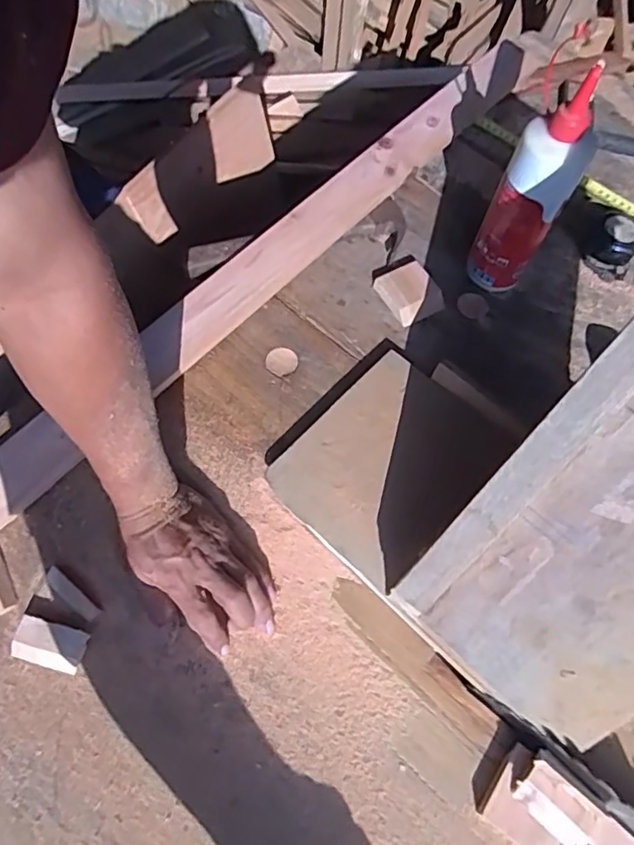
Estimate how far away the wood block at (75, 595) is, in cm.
49.5
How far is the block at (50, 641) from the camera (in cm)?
47.4
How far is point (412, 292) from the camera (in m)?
0.63
